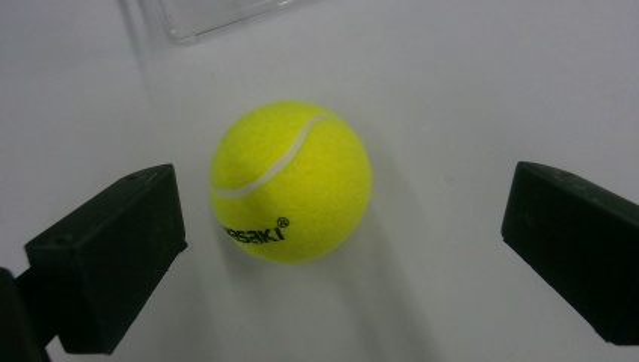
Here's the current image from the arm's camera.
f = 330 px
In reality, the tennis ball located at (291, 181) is 6.1cm wide.
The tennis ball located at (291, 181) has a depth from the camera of 10.9cm.
